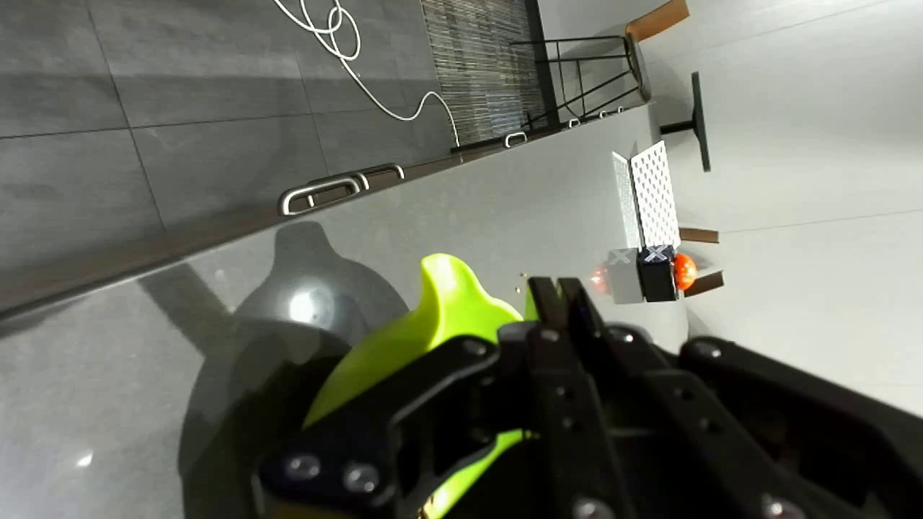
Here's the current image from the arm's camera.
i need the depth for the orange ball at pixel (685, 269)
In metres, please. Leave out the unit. 1.238
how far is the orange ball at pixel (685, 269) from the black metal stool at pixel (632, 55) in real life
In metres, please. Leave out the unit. 2.247
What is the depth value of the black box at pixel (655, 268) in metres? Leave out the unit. 1.220
